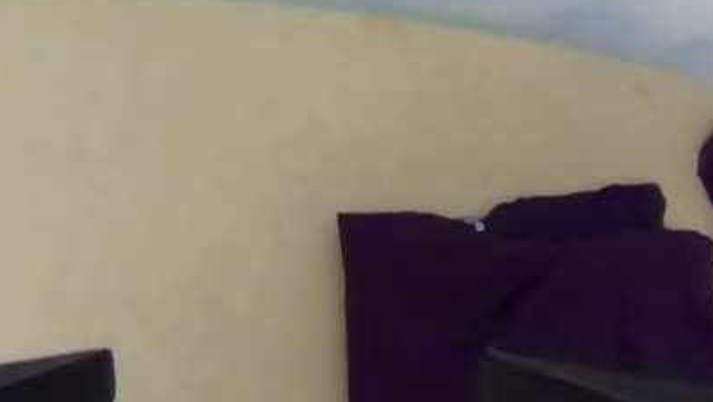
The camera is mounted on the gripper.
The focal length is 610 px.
The depth of the surface at column 246, row 0 minus the depth of the surface at column 136, row 237 comes out to 14.9cm.
The estimated depth of the surface at column 489, row 312 from the camera is 40.7cm.
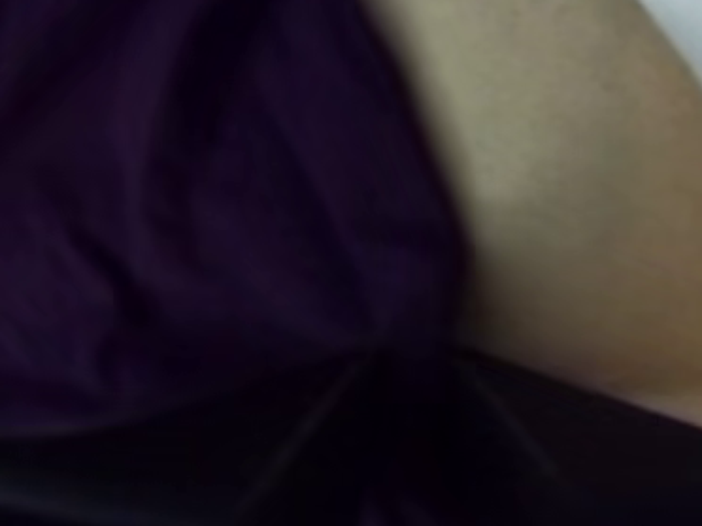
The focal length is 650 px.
The estimated depth of the surface at column 444, row 274 from the camera is 10.9cm.
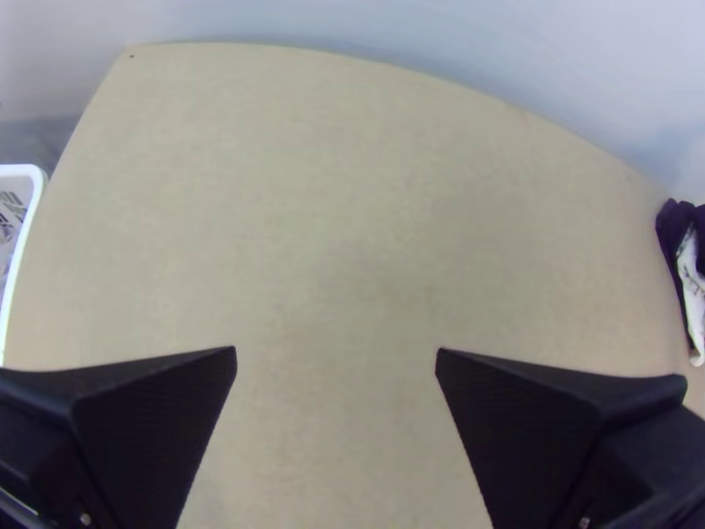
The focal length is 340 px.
The estimated depth of the surface at column 478, row 268 from the camera is 33.4cm.
